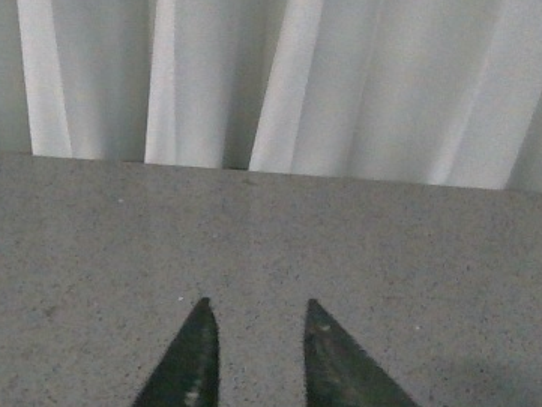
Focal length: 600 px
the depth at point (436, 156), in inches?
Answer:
The camera is separated from point (436, 156) by 26.4 inches.
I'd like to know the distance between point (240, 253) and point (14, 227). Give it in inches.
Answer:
The distance separating point (240, 253) and point (14, 227) is roughly 8.6 inches.
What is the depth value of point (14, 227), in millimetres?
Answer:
Looking through the camera, point (14, 227) is about 551 millimetres away.
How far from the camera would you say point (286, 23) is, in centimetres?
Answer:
Point (286, 23) sits 56.2 centimetres from the camera.
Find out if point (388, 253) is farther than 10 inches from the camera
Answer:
Yes
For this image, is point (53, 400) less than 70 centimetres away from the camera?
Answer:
Yes
